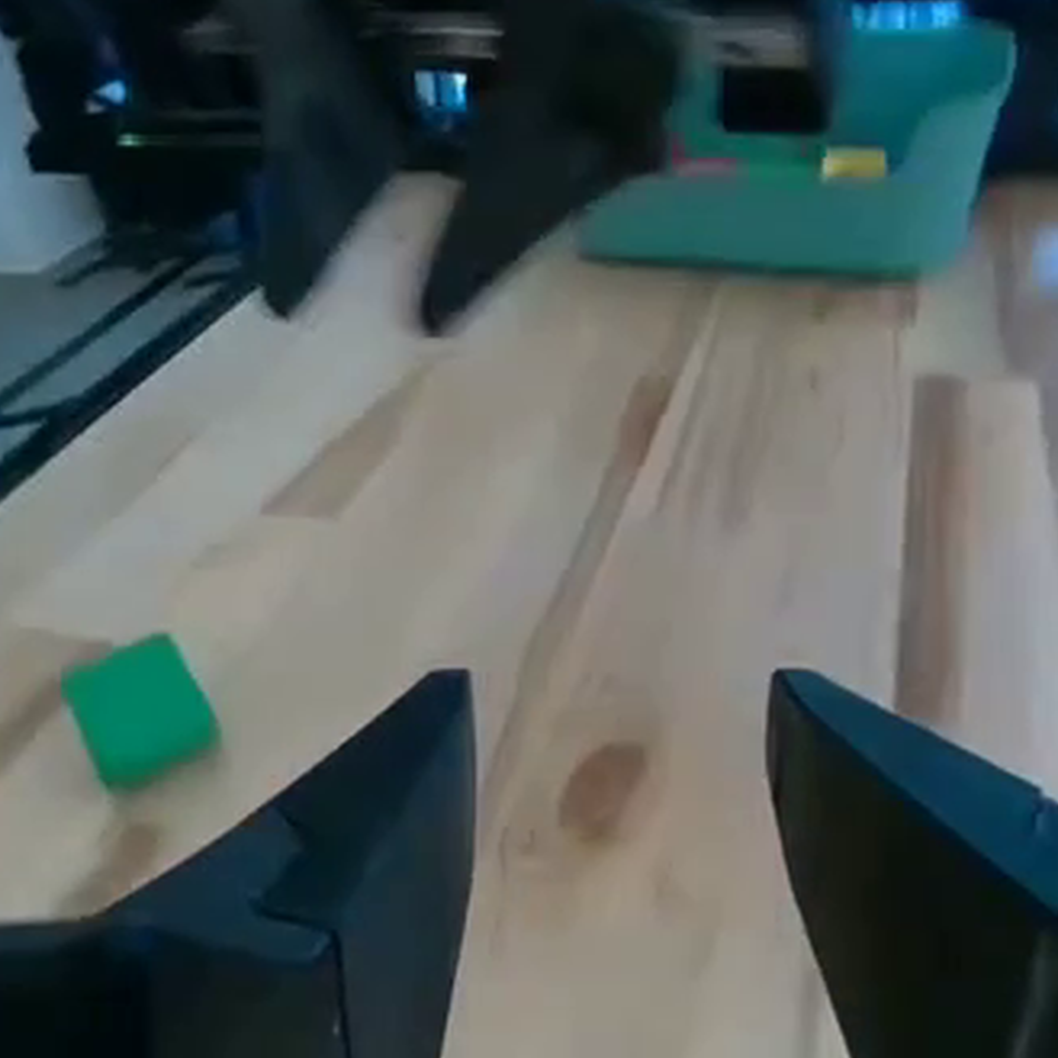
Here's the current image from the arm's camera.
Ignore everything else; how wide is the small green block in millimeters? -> Approximately 29 mm.
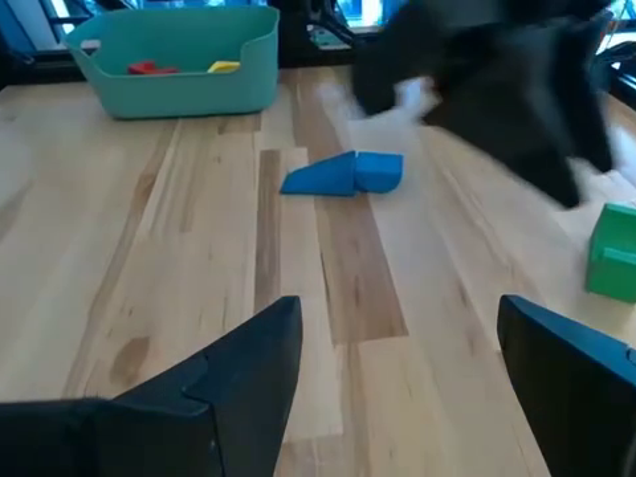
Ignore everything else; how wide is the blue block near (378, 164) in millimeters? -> Approximately 36 mm.
